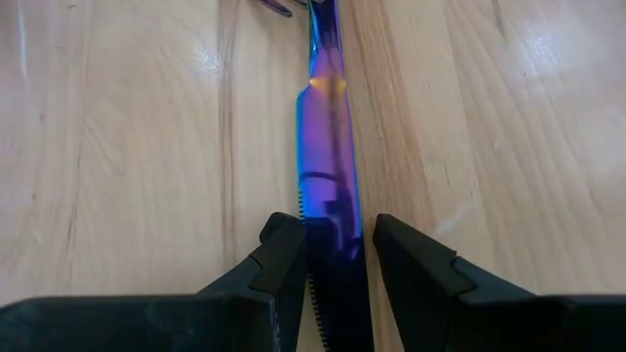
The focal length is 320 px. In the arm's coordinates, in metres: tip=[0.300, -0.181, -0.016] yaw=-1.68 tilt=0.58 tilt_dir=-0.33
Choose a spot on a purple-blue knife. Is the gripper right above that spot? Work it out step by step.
Purple-blue knife: pixel (328, 127)
Where the gripper would land: (344, 234)
Error right in the image ≈ -0.008 m
Error up in the image ≈ 0.032 m
Image right, in the arm's axes = (cos(yaw), sin(yaw)) = (cos(-1.68), sin(-1.68)) = (-0.109, -0.994)
Image up, in the arm's axes = (-sin(yaw), cos(yaw)) = (0.994, -0.109)
Move = error right × image right + error up × image up = -0.008 × (-0.109, -0.994) + 0.032 × (0.994, -0.109) = (0.033, 0.004) m
Goal = tip + move = (0.300, -0.181) + (0.033, 0.004) = (0.333, -0.177) m
Length of the move = √(0.033² + 0.004²) = 0.033 m
Lined up (within 0.02 m)? 0.033 ≥ 0.02, so no
